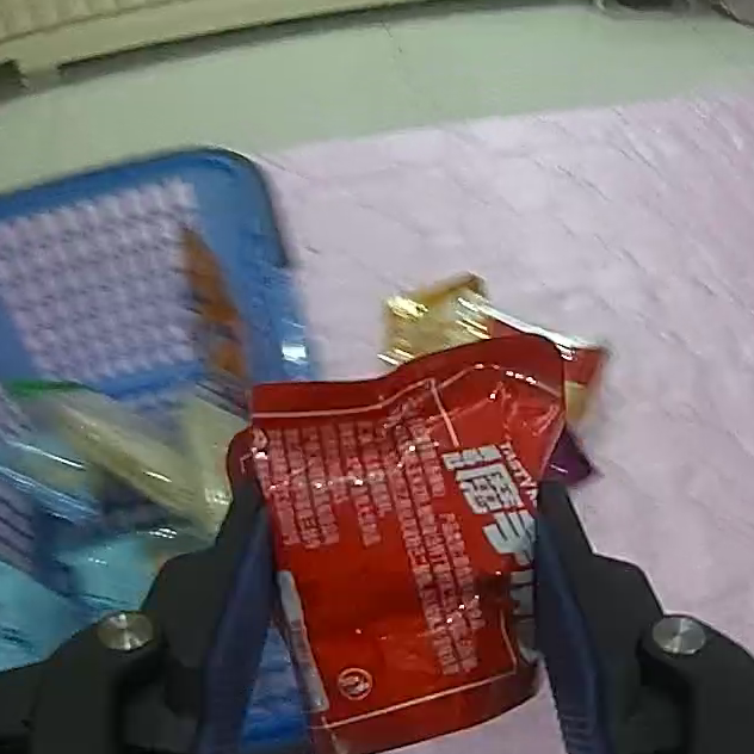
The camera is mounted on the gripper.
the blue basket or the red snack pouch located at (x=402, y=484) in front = red snack pouch
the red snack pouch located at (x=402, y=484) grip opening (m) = 0.038
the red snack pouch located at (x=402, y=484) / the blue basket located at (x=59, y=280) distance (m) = 0.273
